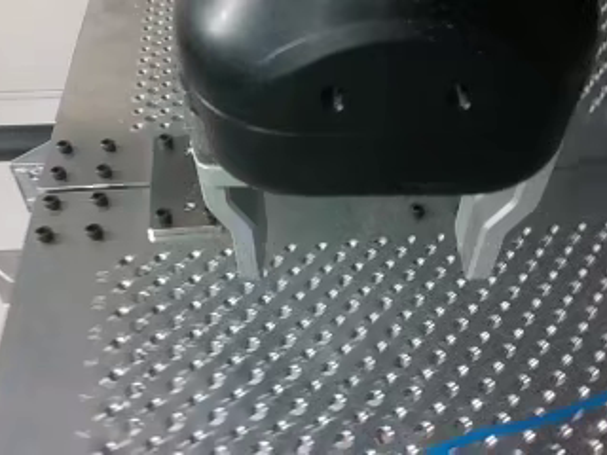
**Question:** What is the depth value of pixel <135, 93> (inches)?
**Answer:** 19

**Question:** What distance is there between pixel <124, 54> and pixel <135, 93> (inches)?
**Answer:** 3

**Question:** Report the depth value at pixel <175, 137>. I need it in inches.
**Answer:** 17

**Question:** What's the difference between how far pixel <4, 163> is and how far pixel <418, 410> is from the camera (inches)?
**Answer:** 7

